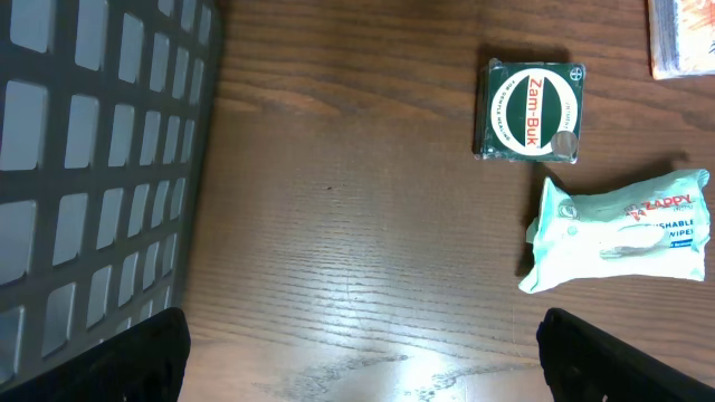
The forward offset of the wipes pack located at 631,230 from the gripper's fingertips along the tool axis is 4.9 in.
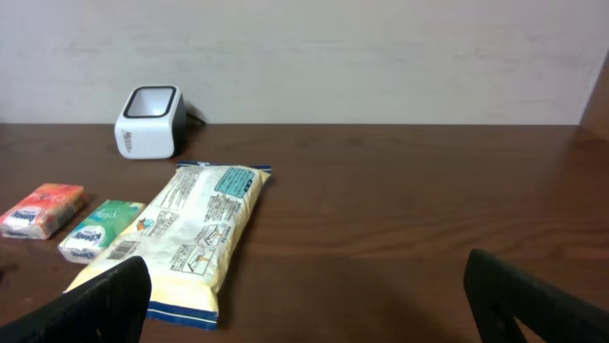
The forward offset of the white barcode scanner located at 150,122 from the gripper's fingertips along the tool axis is 14.9 in.
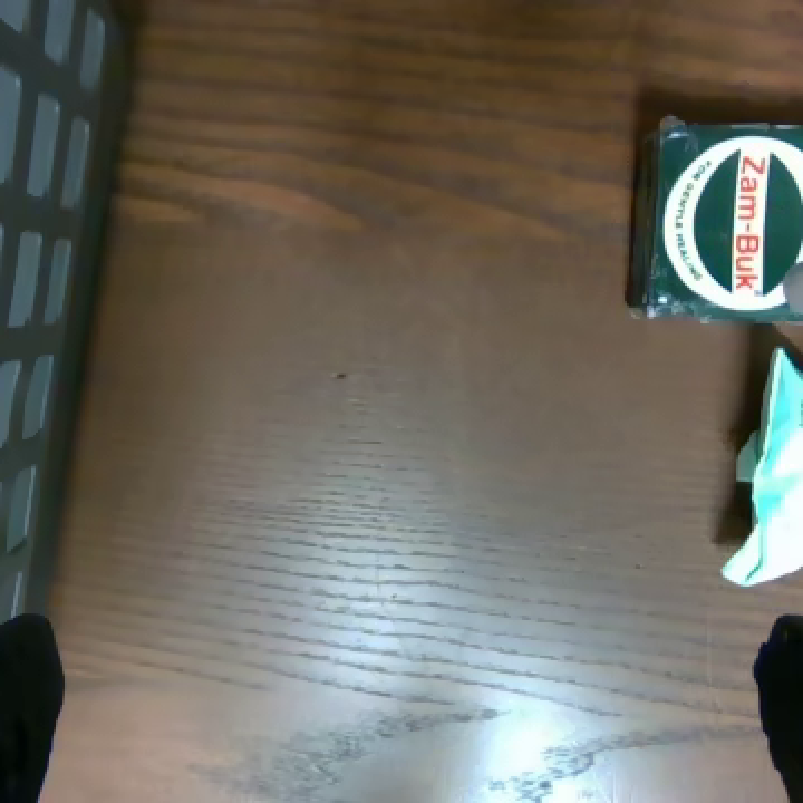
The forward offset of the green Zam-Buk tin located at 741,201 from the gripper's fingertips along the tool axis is 6.5 in.
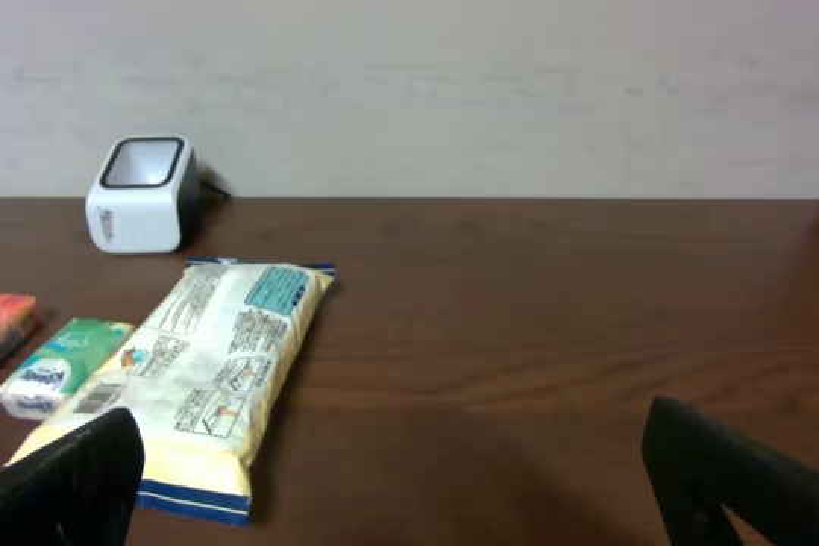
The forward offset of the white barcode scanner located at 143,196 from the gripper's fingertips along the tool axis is 14.9 in.
